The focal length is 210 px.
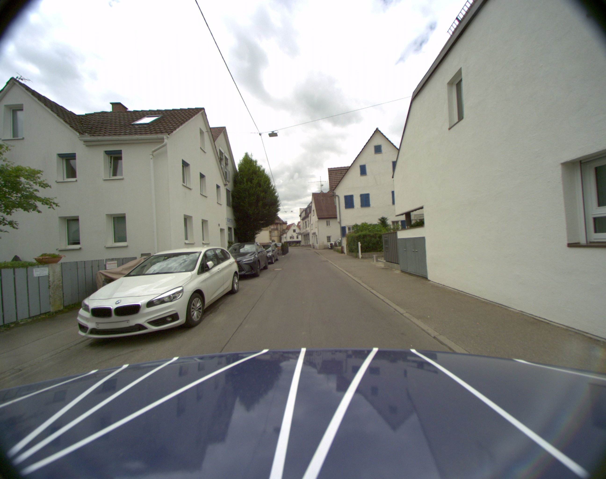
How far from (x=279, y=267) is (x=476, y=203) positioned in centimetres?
1099

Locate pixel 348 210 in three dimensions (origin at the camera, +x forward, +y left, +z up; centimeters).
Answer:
(2078, -437, 309)

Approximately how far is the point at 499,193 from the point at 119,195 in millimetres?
11410

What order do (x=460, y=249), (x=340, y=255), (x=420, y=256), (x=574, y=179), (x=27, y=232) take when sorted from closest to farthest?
(x=574, y=179) < (x=460, y=249) < (x=420, y=256) < (x=27, y=232) < (x=340, y=255)

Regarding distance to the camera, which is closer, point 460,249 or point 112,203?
point 460,249

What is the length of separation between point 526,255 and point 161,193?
410 inches

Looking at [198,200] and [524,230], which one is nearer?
[524,230]

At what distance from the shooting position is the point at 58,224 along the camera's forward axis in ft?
26.8

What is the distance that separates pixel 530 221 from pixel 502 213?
491 mm

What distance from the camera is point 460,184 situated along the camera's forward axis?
4.73 m

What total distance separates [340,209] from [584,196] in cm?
1831

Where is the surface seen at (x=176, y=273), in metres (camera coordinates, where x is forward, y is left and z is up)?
(5.69, 3.42, -0.85)

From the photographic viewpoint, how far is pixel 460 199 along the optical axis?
4.75m

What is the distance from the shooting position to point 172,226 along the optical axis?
8.47 meters

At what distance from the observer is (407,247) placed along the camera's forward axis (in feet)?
24.7

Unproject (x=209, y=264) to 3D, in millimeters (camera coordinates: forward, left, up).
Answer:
(6328, 2804, -667)

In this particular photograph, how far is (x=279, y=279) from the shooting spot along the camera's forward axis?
942cm

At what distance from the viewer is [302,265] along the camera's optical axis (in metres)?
14.1

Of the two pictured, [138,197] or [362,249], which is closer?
[138,197]

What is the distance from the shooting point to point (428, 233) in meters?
6.13

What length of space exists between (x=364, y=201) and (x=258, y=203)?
10.2 meters

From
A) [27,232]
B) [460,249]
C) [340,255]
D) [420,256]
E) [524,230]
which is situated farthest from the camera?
[340,255]

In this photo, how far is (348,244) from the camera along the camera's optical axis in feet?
56.8
